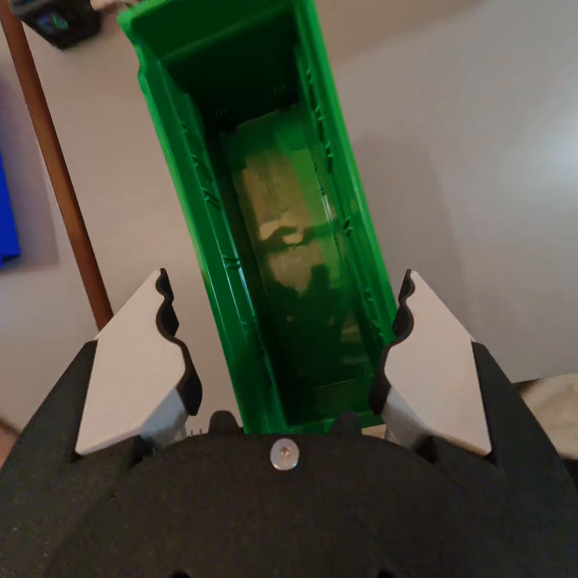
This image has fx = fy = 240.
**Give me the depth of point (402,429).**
6.6cm.

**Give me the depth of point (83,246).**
36.2cm.

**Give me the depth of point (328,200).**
21.2cm.

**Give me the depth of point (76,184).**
34.5cm.

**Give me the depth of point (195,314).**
34.4cm.

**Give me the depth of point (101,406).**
6.2cm.

